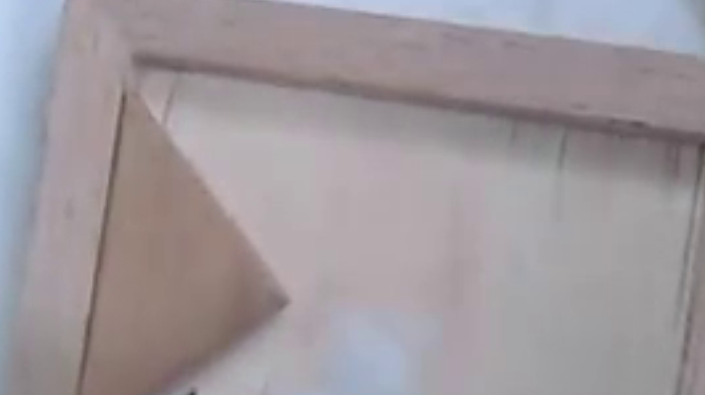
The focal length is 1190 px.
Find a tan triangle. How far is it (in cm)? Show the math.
Location: (186, 287)
Edge pixels: (99, 269), (285, 297)
Size in pixels = sqrt((285 - 99)^2 + (297 - 269)^2) = 188 px
True size: about 2.7 cm
Depth = focal length * true size / size in pixels = 1190 * 2.7 / 188 = 17.1 cm
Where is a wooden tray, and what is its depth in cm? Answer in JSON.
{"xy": [653, 300], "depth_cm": 16.3}
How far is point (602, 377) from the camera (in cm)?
16.3
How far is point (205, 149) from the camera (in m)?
0.171
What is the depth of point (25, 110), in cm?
17.5
